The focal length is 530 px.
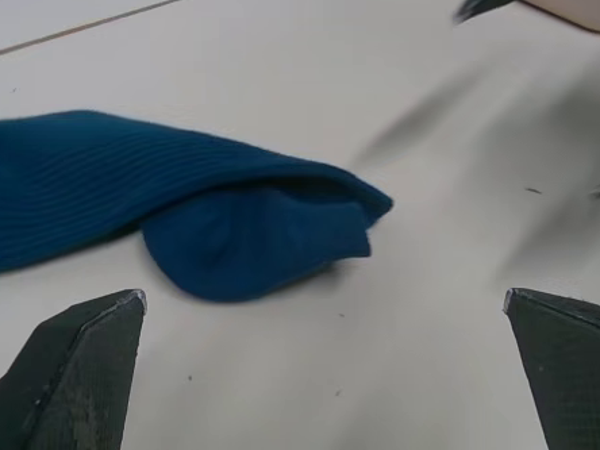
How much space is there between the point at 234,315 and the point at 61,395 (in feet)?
0.356

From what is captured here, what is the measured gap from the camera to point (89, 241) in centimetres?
17.7

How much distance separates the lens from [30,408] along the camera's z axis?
58 millimetres

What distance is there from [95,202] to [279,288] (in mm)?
67

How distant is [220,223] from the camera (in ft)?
0.581

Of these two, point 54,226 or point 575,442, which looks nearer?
point 575,442

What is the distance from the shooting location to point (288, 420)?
149mm

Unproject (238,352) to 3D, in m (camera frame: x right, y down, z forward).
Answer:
(-0.019, 0.039, 0.162)

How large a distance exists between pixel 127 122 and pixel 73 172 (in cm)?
3.1

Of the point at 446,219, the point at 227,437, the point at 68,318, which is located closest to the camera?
the point at 68,318

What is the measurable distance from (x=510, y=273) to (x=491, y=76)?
15.2 cm

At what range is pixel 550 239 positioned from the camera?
0.736 ft

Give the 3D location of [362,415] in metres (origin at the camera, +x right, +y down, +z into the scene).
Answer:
(0.018, 0.056, 0.153)

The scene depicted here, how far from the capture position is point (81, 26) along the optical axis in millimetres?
272

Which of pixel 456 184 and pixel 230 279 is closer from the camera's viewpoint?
pixel 230 279

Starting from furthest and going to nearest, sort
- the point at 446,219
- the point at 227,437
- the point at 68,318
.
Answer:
1. the point at 446,219
2. the point at 227,437
3. the point at 68,318

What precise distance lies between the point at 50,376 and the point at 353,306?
0.421 feet

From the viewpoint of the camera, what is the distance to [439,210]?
22.5 centimetres

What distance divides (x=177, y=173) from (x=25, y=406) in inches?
4.91

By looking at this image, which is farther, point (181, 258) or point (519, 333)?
point (181, 258)

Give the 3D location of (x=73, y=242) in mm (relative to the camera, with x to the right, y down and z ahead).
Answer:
(-73, 6, 169)

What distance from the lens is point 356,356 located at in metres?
0.167

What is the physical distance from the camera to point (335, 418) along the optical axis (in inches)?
5.99
